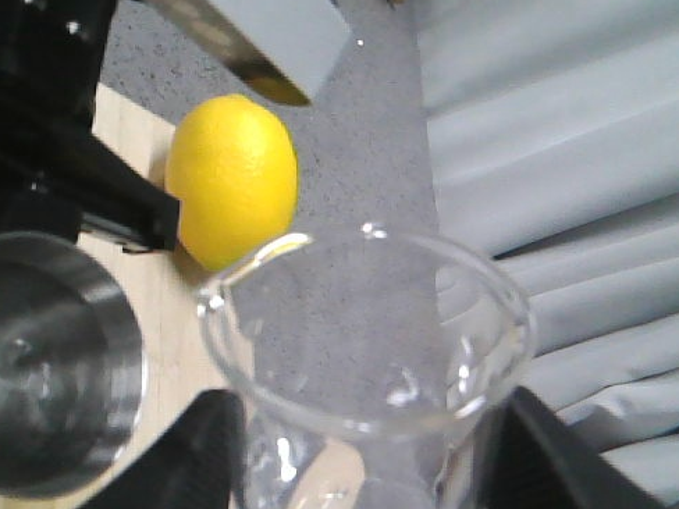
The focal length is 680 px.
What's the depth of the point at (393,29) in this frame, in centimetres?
Its depth is about 74.8 centimetres.
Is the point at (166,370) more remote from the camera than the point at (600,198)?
No
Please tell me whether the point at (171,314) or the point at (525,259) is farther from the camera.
My answer is the point at (525,259).
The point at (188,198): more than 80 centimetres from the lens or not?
No
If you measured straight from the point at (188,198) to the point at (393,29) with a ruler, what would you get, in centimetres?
My estimate is 50.5 centimetres.
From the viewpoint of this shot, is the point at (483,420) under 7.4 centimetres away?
No
